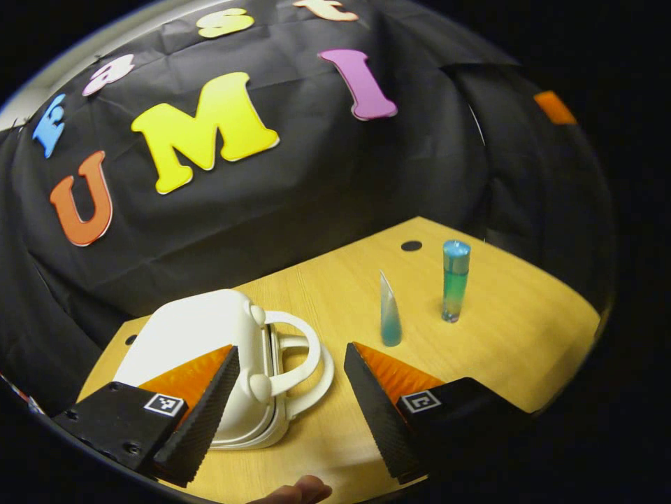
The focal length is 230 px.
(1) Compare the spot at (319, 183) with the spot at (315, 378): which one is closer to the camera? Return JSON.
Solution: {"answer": "spot at (315, 378)"}
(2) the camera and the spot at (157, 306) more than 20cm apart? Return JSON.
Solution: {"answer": true}
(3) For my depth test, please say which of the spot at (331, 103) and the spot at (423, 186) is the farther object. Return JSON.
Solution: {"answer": "spot at (423, 186)"}
